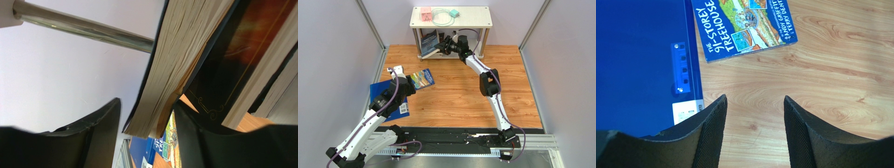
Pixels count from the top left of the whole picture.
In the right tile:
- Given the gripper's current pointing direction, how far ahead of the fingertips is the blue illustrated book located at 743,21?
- Approx. 0.241 m
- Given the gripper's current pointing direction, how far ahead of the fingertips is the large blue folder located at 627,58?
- Approx. 0.157 m
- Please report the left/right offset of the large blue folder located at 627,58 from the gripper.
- 0.244 m to the left
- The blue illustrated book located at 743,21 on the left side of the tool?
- Yes
